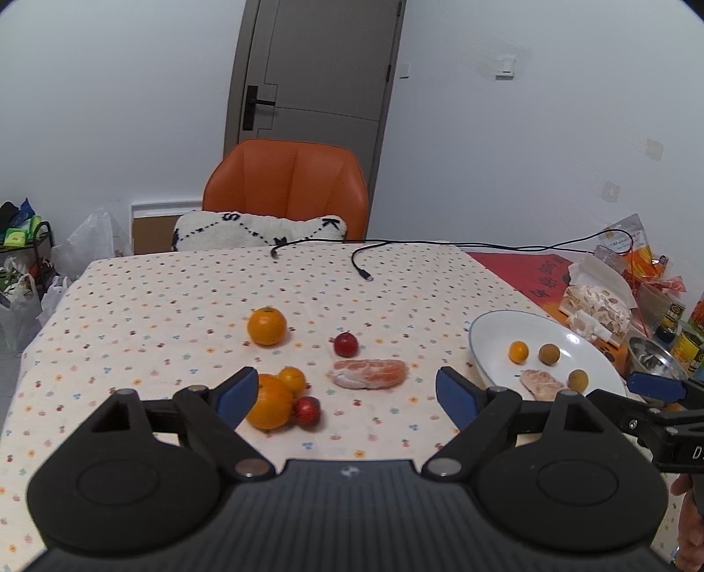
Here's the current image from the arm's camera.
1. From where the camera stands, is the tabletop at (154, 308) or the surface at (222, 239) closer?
tabletop at (154, 308)
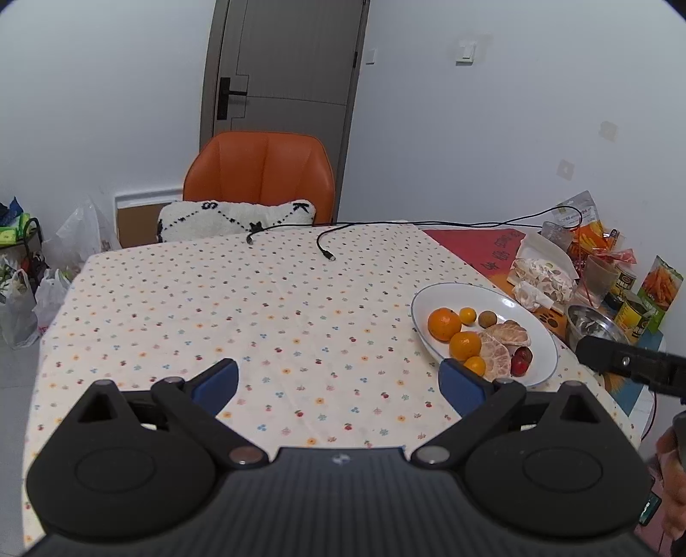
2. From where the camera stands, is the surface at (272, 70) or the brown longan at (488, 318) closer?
brown longan at (488, 318)
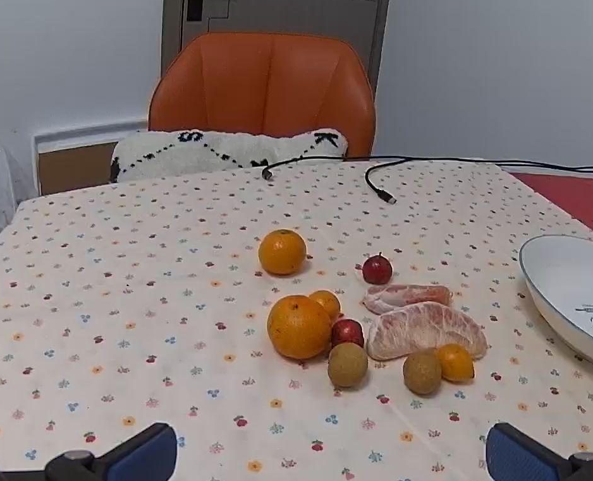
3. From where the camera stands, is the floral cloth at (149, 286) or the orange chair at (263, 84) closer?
floral cloth
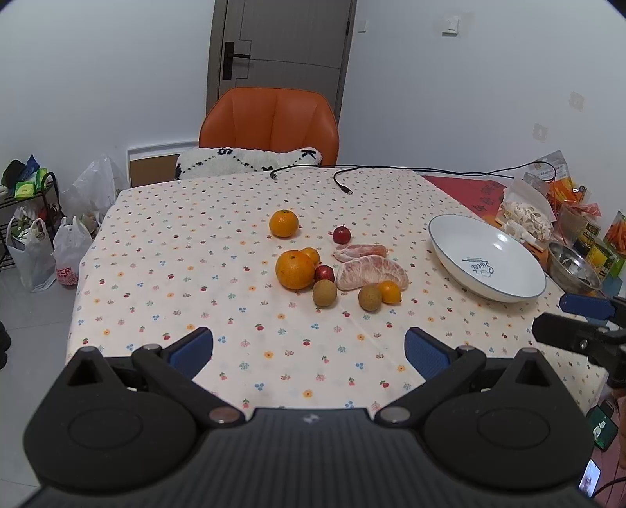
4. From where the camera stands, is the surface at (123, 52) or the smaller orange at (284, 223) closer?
smaller orange at (284, 223)
